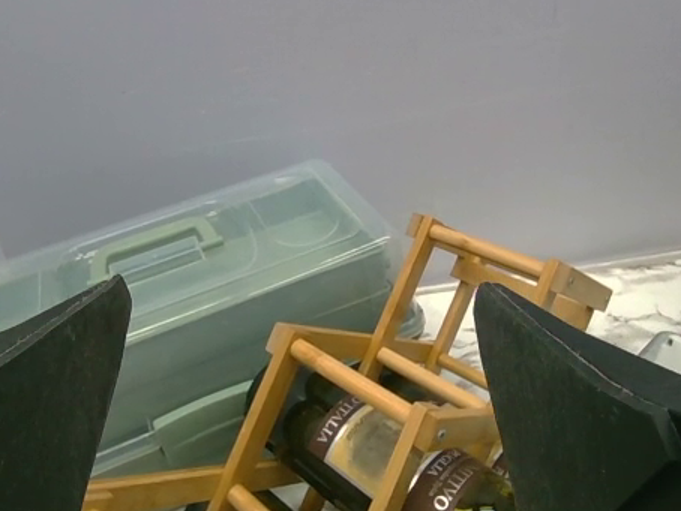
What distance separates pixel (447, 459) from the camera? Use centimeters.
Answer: around 35.6 cm
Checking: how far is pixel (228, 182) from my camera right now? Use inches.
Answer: around 26.3 in
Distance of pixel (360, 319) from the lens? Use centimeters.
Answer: around 54.4 cm
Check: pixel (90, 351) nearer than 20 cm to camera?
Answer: yes
